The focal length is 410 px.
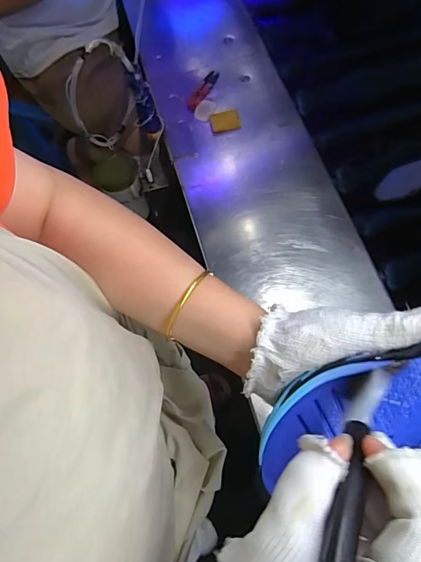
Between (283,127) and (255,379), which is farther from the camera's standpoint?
(283,127)

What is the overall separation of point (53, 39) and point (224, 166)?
1.729 feet

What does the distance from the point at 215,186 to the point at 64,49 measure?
535mm

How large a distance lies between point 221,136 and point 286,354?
1.782 feet

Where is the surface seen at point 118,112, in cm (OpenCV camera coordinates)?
(-21.3, -39.3, 95.5)

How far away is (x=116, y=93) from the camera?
3.060 feet

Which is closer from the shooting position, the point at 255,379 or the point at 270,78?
the point at 255,379

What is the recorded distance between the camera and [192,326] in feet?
0.971

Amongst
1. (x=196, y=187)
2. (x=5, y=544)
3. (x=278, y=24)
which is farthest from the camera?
(x=278, y=24)

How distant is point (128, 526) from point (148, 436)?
0.046 metres

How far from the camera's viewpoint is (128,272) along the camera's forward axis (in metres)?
0.295

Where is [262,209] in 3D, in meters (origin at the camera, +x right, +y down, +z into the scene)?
(0.085, -0.117, 0.664)

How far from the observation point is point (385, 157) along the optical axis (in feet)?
2.415

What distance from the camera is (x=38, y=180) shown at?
0.938 feet

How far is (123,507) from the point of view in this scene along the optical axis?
0.202 m

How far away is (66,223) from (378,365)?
0.228m

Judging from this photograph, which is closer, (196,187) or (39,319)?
(39,319)

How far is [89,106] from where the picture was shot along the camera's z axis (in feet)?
3.136

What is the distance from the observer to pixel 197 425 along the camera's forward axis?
386 millimetres

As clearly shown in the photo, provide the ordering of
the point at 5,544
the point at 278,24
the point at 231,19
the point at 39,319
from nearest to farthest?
the point at 5,544 < the point at 39,319 < the point at 231,19 < the point at 278,24

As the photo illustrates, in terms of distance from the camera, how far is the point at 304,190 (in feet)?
2.167

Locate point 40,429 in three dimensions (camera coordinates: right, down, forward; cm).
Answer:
(-6.8, 5.9, 16.5)

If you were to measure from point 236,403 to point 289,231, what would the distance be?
72.0cm
